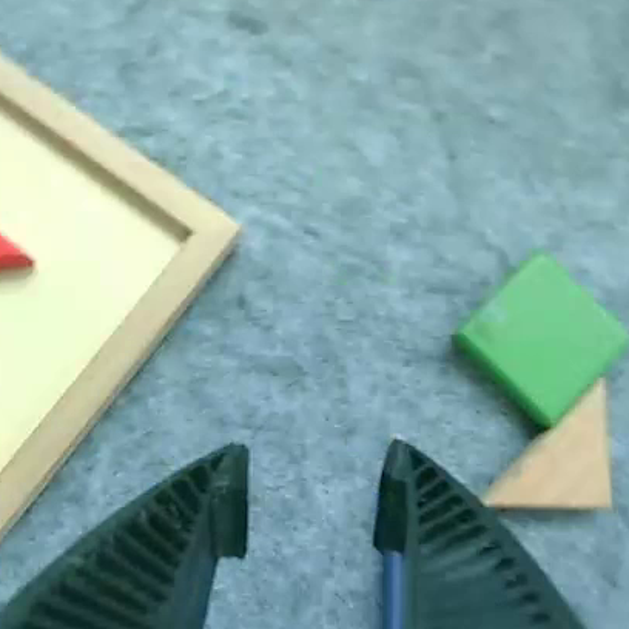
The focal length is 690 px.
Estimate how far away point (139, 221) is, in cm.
19.7
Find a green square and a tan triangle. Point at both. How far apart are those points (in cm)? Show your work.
Green square: pixel (541, 335), depth ≈ 19.0 cm
Tan triangle: pixel (561, 472), depth ≈ 18.5 cm
Offset across the image ≈ 3.6 cm
Depth offset = 19.0 − 18.5 = 0.5 cm
Total distance = √(offset across the image² + depth offset²) = √(3.6² + 0.5²) = 3.6 cm
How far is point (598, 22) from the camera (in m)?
0.218
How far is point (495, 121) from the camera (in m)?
0.211
